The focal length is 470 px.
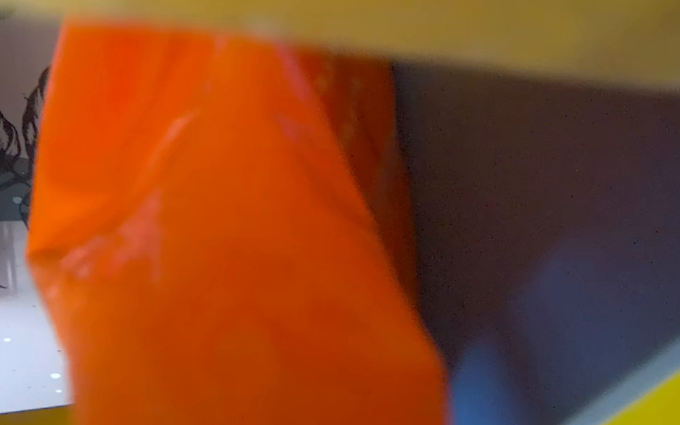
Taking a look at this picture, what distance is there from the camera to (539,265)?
0.093 m

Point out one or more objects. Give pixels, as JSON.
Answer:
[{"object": "orange bag", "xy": [234, 267]}]

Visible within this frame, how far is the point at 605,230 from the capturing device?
0.082m

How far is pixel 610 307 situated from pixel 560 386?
1.7 cm

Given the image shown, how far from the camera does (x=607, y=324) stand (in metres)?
0.084

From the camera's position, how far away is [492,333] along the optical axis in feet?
0.339

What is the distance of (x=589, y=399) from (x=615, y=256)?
2.4cm

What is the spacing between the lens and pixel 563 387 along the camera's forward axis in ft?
0.304

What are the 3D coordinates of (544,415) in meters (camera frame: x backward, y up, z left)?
(-0.097, -0.033, -0.035)

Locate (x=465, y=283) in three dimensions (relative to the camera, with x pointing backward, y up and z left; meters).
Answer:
(-0.107, -0.013, -0.025)

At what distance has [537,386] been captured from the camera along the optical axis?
9.7 centimetres

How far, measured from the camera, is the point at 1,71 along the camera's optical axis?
1.213ft

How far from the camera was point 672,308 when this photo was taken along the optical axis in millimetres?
76
